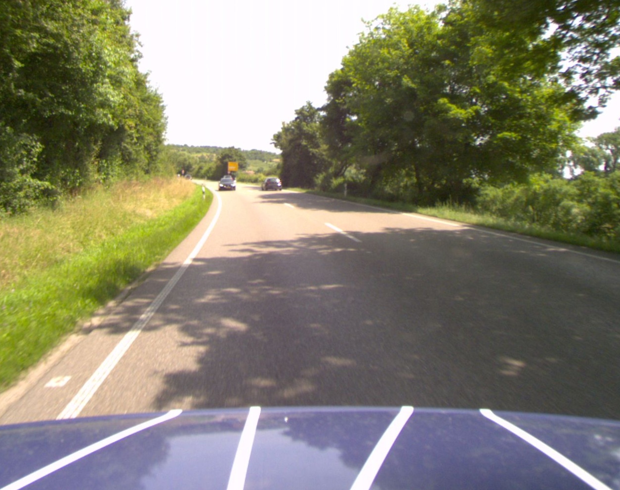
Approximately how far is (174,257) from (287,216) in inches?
359

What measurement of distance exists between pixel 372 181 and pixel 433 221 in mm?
18681

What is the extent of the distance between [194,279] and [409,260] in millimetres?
4127

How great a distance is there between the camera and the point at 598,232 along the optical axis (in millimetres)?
39457

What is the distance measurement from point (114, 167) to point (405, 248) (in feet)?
54.6

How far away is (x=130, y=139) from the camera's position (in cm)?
2363

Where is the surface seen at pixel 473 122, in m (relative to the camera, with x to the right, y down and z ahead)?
(6.71, -5.22, 19.44)

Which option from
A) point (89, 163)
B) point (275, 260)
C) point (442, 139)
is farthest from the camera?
point (442, 139)

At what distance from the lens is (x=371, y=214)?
19112 mm

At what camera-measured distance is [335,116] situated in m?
32.0

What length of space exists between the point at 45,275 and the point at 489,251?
349 inches

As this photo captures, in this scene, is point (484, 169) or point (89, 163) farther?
point (484, 169)

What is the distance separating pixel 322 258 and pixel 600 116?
6.27 m

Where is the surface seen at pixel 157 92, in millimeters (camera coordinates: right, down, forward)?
(-10512, -10359, 28569)

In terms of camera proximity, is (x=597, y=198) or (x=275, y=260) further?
(x=597, y=198)

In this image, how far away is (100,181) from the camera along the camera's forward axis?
59.5ft

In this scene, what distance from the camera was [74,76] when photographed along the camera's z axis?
41.7ft

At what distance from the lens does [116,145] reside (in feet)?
68.5

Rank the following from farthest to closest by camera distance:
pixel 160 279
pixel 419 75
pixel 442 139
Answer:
pixel 442 139 → pixel 419 75 → pixel 160 279

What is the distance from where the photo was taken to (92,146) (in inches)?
685

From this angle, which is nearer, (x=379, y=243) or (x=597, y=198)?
(x=379, y=243)

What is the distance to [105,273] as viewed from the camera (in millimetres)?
7140

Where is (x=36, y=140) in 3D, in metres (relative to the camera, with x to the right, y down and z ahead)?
(-8.40, -3.14, 12.51)
